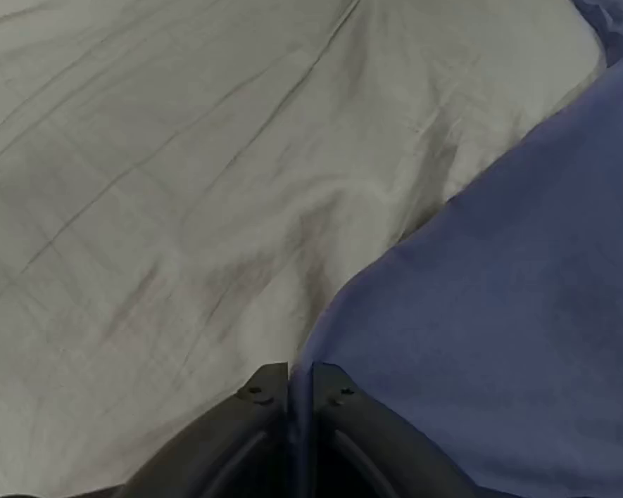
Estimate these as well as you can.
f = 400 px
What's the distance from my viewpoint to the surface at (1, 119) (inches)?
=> 7 inches
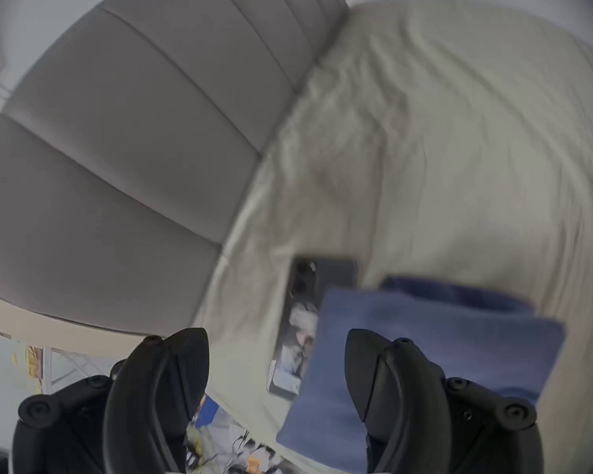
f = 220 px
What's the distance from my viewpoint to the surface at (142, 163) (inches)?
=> 8 inches
